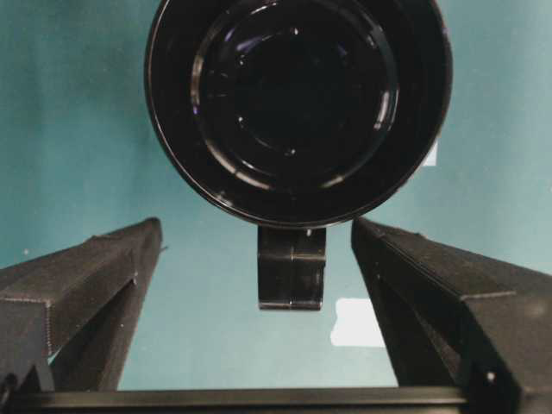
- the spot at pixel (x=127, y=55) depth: 19.6 cm.
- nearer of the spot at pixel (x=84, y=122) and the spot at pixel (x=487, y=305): The spot at pixel (x=487, y=305).
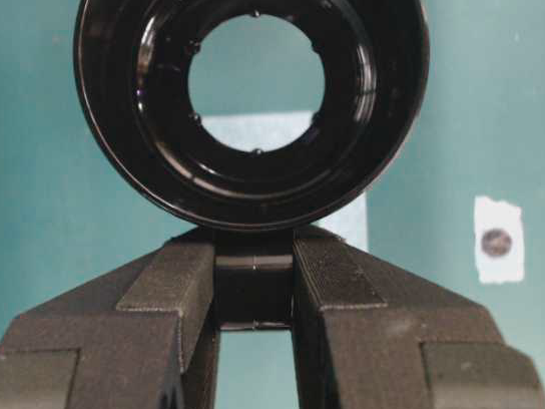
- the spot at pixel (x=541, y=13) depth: 24.0 cm.
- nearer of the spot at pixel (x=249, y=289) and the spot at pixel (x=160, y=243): The spot at pixel (x=249, y=289).
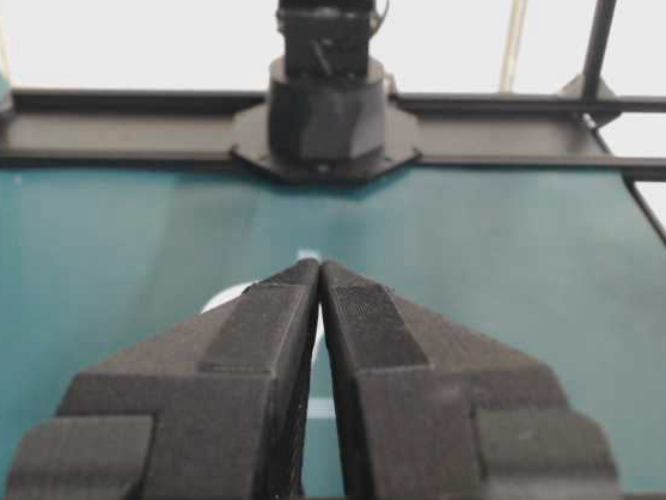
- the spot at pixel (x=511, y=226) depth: 68.7 cm.
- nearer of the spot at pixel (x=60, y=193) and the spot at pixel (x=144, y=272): The spot at pixel (x=144, y=272).
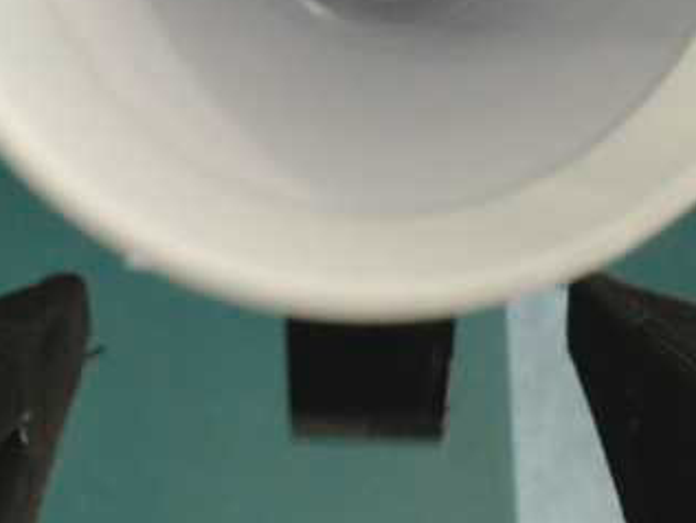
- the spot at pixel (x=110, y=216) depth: 11.7 cm.
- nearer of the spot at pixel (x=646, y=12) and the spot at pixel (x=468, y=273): The spot at pixel (x=468, y=273).
